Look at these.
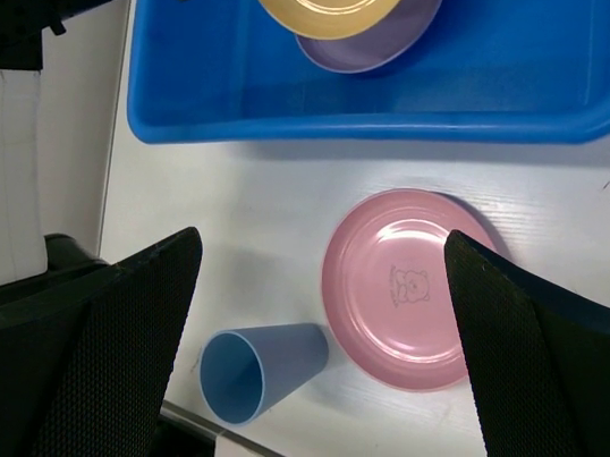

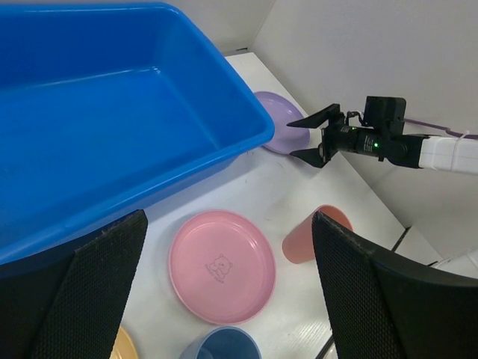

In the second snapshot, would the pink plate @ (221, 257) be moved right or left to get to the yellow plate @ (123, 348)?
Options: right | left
left

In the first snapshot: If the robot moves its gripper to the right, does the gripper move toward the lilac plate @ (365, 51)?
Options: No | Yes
Yes

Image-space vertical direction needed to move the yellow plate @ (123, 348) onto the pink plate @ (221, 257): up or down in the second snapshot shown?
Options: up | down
up

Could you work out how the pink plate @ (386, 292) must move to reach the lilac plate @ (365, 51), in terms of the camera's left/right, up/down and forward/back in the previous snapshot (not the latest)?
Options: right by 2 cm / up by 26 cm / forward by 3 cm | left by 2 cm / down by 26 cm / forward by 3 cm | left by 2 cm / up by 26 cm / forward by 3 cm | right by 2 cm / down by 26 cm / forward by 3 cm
left by 2 cm / up by 26 cm / forward by 3 cm

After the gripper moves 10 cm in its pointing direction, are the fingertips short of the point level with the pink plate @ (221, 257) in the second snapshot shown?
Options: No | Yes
Yes

